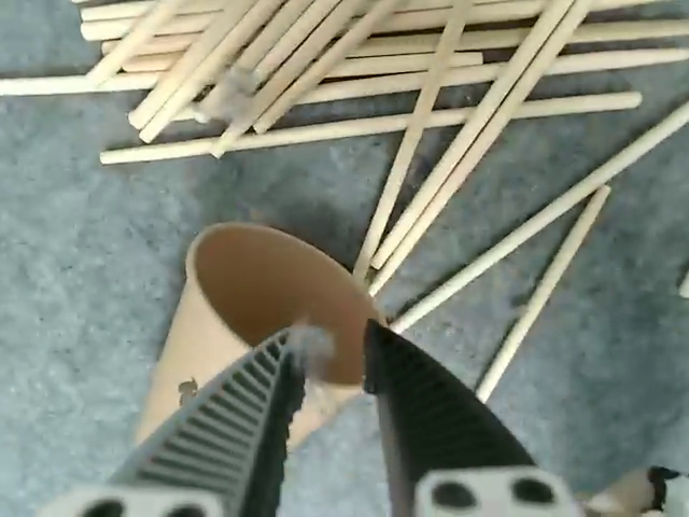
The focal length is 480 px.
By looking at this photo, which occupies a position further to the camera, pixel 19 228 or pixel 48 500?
pixel 48 500

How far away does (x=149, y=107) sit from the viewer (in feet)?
0.558

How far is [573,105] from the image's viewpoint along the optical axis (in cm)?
17.3

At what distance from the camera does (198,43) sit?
0.163m

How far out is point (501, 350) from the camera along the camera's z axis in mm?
210

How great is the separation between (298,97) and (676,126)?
0.136 meters

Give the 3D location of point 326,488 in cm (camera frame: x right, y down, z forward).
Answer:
(-0.8, 11.5, 24.4)

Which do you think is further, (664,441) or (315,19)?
(664,441)

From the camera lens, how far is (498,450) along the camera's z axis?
0.084 metres

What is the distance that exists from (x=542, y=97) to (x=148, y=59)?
0.459 ft

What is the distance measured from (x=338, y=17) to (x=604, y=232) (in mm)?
130

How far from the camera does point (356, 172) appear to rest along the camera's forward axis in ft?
0.613

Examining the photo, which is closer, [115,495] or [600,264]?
[115,495]

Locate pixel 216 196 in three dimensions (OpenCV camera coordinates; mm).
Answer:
(-49, -25, 191)

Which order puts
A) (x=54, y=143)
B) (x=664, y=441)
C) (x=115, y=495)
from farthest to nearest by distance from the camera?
(x=664, y=441) > (x=54, y=143) > (x=115, y=495)

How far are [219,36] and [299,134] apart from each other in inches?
1.62

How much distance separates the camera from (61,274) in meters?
0.205

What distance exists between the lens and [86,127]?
7.19 inches

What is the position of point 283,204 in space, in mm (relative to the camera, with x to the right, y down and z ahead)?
(-23, -22, 192)

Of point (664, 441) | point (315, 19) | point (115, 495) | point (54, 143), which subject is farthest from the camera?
point (664, 441)

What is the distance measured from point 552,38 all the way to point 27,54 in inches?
7.21

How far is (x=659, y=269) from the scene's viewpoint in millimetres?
198

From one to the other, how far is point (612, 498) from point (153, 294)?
0.787 ft
